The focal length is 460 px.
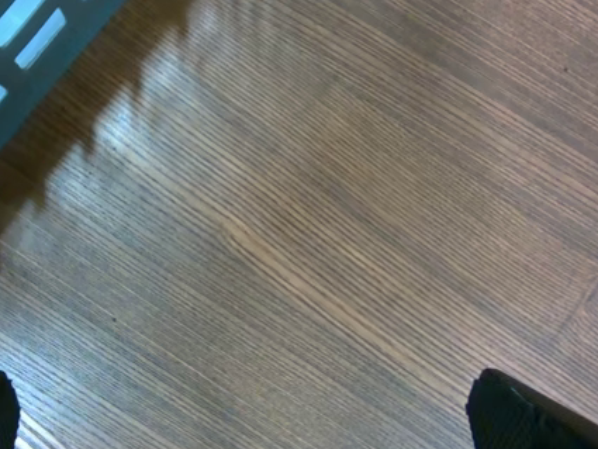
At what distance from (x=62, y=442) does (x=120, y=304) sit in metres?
0.07

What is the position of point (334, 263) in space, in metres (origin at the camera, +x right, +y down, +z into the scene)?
(0.016, 0.019, 0.226)

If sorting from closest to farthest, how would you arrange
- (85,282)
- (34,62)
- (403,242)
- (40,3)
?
(40,3)
(34,62)
(85,282)
(403,242)

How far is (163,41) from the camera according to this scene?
22.6 cm

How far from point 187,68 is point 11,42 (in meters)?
0.09

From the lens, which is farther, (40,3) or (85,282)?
(85,282)

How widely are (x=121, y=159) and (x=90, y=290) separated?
0.216 ft

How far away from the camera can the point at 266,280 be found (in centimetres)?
22.1

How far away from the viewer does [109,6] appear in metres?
0.21

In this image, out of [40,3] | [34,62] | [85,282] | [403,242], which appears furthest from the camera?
[403,242]

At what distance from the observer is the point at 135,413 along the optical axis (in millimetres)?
207

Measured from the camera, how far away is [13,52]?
15.7cm

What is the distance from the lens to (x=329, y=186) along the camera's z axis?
22.9 centimetres

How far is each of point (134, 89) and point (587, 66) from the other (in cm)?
23.1

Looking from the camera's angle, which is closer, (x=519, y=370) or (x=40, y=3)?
(x=40, y=3)

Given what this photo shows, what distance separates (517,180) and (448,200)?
37 mm

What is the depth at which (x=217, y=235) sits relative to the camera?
0.22 meters

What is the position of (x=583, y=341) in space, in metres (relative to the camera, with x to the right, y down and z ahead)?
(0.138, 0.057, 0.237)

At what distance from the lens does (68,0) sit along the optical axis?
16.8 cm

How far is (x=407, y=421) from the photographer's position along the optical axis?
0.730ft

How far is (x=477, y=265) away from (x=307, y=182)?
0.09 m

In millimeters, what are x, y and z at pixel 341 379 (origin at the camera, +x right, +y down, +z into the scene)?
(20, 74, 221)

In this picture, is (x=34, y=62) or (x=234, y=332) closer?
(x=34, y=62)
